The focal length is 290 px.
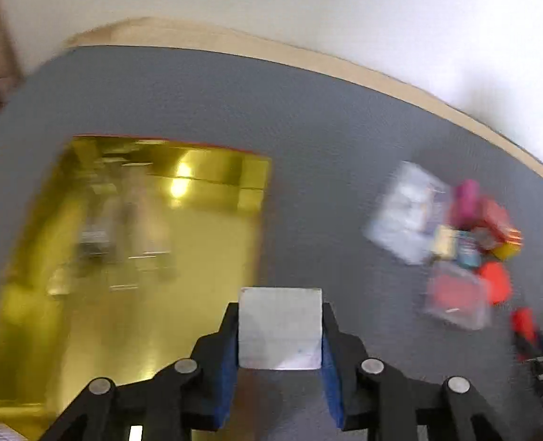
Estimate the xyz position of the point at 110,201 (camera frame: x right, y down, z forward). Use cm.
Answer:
(-13.7, -1.7, 22.0)

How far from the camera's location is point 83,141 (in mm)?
207

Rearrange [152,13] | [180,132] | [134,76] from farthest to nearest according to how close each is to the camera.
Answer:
[152,13], [134,76], [180,132]

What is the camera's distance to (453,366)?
0.201m

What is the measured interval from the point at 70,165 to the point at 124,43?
270mm

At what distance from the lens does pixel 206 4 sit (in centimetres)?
33.1

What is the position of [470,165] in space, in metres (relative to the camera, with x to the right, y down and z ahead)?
(0.272, -0.078, 0.327)

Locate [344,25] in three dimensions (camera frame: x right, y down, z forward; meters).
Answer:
(0.100, -0.277, 0.334)

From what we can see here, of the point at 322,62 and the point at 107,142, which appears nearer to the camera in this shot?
the point at 107,142

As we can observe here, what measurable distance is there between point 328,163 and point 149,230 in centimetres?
17.9

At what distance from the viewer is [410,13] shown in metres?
0.287

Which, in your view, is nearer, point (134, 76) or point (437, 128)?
point (134, 76)

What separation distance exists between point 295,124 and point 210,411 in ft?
0.941

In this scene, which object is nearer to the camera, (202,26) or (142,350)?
(142,350)

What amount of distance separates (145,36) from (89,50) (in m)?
0.098

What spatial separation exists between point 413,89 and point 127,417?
49.4 cm

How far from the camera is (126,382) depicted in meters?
0.163

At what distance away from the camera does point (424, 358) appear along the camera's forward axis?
20.3 centimetres

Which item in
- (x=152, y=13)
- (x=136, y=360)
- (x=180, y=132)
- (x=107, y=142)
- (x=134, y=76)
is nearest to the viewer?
(x=136, y=360)

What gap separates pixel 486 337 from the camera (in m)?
0.217

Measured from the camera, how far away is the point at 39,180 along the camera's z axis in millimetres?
224

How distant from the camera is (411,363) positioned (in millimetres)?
200

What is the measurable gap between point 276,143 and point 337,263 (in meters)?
0.132
